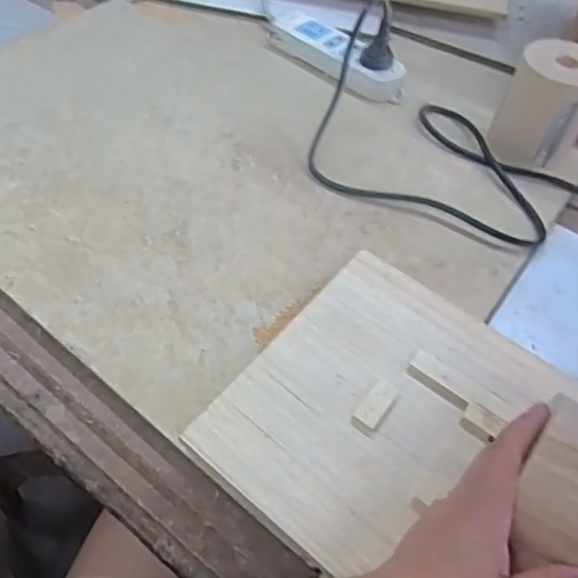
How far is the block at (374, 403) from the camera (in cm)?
38.9
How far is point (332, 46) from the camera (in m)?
0.672
